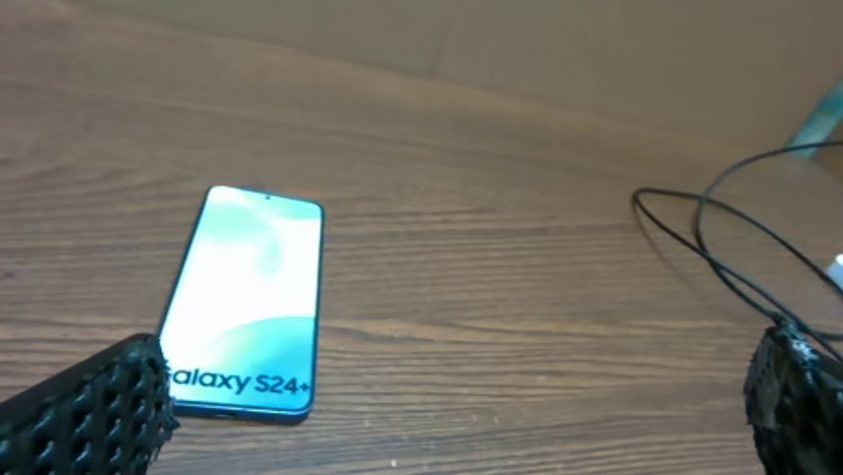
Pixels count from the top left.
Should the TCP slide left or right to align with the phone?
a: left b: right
a
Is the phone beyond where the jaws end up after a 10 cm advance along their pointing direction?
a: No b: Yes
b
